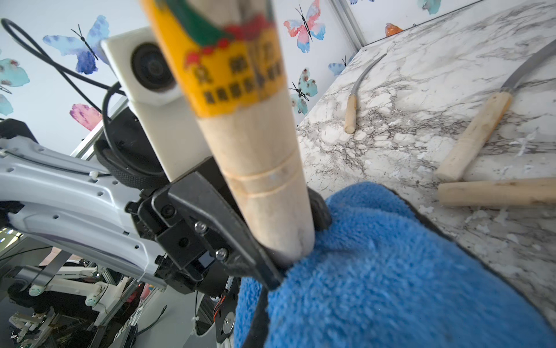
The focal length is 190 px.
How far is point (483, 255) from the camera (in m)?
0.181
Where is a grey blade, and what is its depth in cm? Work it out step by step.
Pixel: (358, 82)
Endpoints: (350, 93), (379, 57)
Size in the image = sqrt((379 - 350)**2 + (93 - 57)**2) = 46 px
Actual size ~ 13.3 cm
Depth = focal length * actual size / size in the image = 190 * 13.3 / 46 = 54.9 cm
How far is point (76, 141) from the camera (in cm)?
49.9
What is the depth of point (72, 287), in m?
0.956
